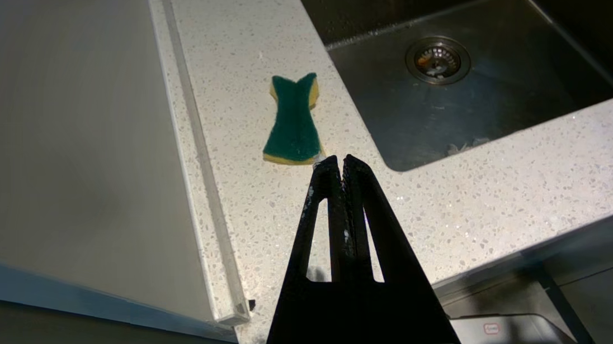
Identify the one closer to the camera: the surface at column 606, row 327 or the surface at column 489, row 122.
The surface at column 489, row 122
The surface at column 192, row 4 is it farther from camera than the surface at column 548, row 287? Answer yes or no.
No
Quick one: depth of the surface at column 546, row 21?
690mm
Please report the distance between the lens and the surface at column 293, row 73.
413mm
